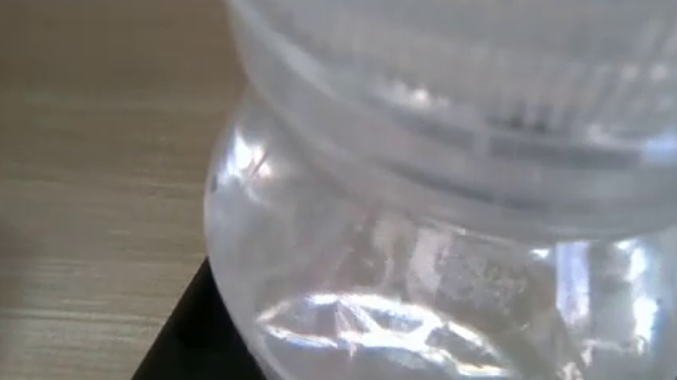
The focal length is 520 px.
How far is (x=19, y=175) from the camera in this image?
28.7cm

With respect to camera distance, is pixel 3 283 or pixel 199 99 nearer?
pixel 3 283

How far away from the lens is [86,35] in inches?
13.27

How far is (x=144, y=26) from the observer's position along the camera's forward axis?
1.125 ft

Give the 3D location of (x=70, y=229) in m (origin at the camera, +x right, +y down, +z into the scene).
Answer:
(-0.139, 0.021, 0.272)

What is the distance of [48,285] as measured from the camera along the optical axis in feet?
0.845

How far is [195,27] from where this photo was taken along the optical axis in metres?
0.344

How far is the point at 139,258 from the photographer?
266 millimetres

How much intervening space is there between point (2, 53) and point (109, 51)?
0.063m

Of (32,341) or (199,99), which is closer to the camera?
(32,341)

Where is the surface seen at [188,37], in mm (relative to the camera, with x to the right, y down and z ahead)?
(-96, -98, 340)

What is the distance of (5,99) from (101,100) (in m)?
0.054

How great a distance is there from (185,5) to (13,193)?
16.1 cm

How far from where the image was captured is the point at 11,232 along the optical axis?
27.1 centimetres

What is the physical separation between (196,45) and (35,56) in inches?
3.82

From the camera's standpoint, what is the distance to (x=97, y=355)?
0.793 feet
